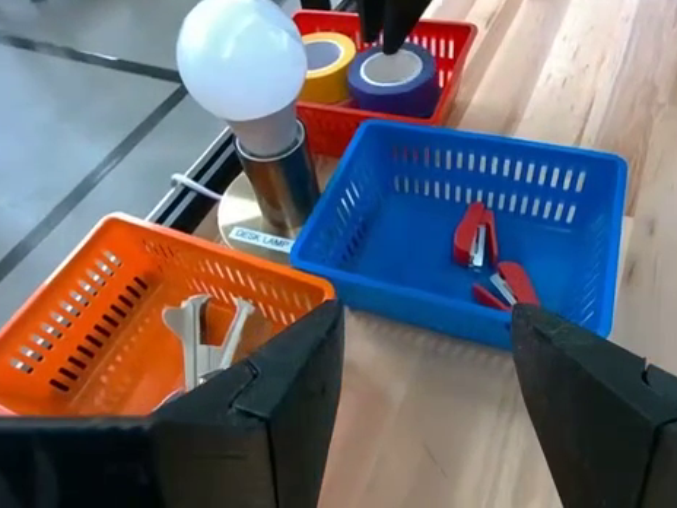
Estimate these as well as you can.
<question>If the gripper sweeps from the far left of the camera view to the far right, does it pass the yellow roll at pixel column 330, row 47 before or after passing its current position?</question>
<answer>Before.</answer>
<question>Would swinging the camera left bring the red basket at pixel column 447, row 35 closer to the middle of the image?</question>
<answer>No.</answer>
